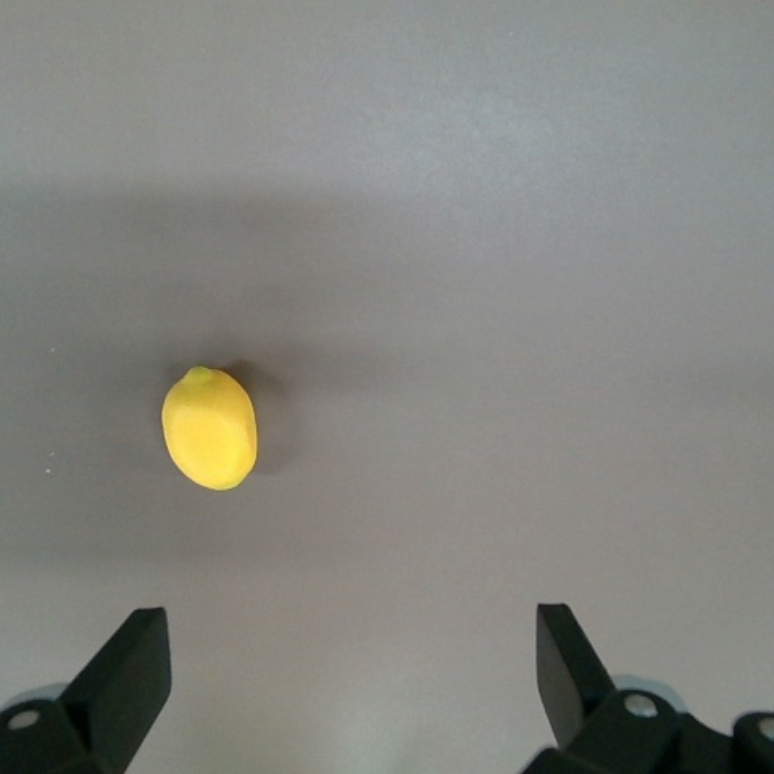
| the lemon offset from the fingertips along pointing direction | 25.8 centimetres |
| the lemon left/right of gripper | left |
| the lemon up/down from approach axis (gripper frame) | up 0.5 centimetres |
